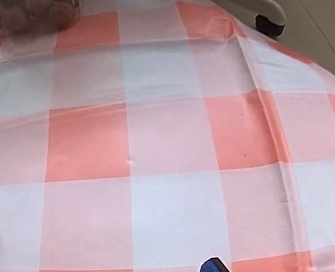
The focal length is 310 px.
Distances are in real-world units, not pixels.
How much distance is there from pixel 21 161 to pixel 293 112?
19.8cm

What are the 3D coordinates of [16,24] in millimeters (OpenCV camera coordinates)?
(-133, -109, 251)

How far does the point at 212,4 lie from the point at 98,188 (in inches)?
8.29

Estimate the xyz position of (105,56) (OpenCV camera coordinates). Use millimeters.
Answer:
(-47, -64, 241)

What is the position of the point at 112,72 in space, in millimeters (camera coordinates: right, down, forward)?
(-40, -49, 232)

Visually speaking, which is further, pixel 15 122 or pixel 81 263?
pixel 15 122

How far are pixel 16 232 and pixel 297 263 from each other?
6.84 inches

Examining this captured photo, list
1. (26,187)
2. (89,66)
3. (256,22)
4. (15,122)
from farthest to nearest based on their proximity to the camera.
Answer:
(256,22) > (89,66) > (15,122) > (26,187)

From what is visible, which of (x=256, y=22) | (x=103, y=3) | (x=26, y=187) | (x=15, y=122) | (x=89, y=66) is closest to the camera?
(x=26, y=187)

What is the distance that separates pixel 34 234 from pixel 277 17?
24.49 inches

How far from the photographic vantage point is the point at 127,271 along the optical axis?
158mm

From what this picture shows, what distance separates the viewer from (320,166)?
19.6 centimetres

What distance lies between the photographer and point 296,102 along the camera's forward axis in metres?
0.222

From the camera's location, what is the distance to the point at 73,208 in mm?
177

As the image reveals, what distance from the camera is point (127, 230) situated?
171 mm

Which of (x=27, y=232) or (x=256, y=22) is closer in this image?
(x=27, y=232)

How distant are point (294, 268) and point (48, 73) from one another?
22.4 centimetres

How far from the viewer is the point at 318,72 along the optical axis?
0.247 m

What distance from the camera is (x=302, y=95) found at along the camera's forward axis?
0.742ft

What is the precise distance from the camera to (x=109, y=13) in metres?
0.274

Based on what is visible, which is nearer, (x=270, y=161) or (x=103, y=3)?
(x=270, y=161)

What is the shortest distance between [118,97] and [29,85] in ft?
0.244

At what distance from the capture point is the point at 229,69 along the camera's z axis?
0.766 ft
